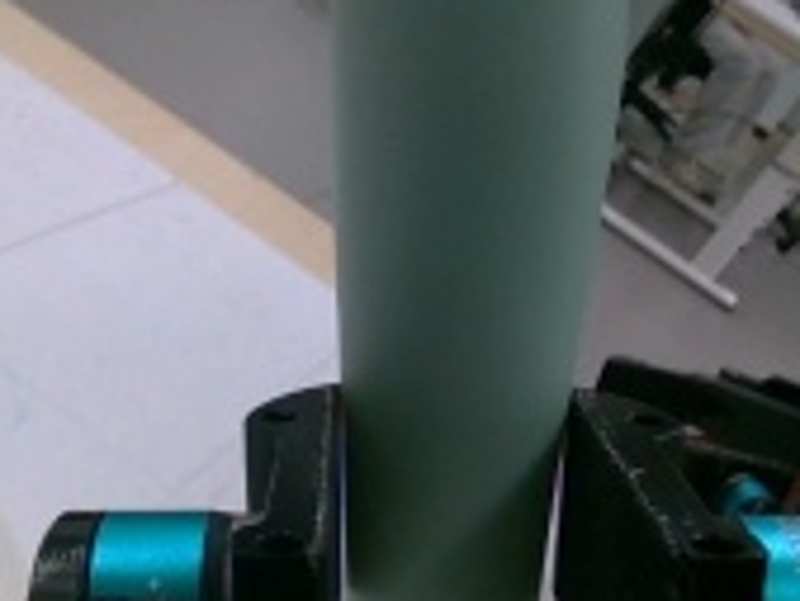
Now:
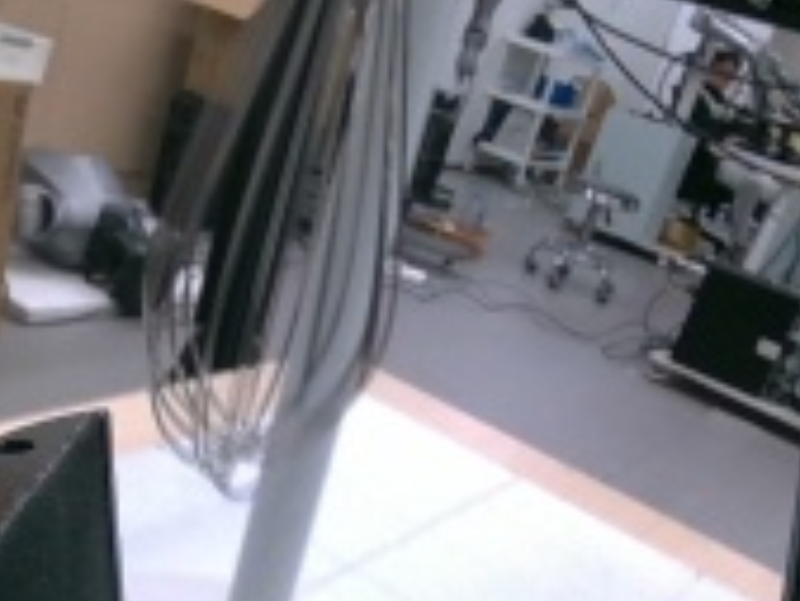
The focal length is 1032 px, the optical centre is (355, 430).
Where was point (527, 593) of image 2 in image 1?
[148, 336]
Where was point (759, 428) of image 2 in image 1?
hidden
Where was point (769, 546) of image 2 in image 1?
hidden
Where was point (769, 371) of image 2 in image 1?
hidden
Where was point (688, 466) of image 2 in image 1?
hidden
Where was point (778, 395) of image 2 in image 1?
hidden
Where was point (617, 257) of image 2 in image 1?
out of view
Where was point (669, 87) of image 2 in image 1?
out of view
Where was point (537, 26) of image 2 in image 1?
out of view
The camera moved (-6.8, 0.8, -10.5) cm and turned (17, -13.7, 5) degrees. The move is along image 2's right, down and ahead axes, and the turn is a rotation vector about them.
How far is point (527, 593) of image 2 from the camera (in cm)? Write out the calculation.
In image 1: (148, 336)
Lens distortion: small
Without the rotation = (148, 336) rotated by (-17, 13.7, -5) degrees = (404, 653)
Parallax in x = 404 - 527 = -123 px
Pixels from centre = 404 - 355 = 49 px
Depth = (focal length * move right - pixels from centre * move ahead) / parallax = (1032 * (-6.8) - 49 * (-10.5)) / (-123) = (-7017.6 - (-514.5)) / (-123) = -6503.1 / (-123) = 52.9 cm
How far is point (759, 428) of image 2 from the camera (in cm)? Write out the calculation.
In image 1: hidden, so can't triangulate
Depth ~ 313.8 cm
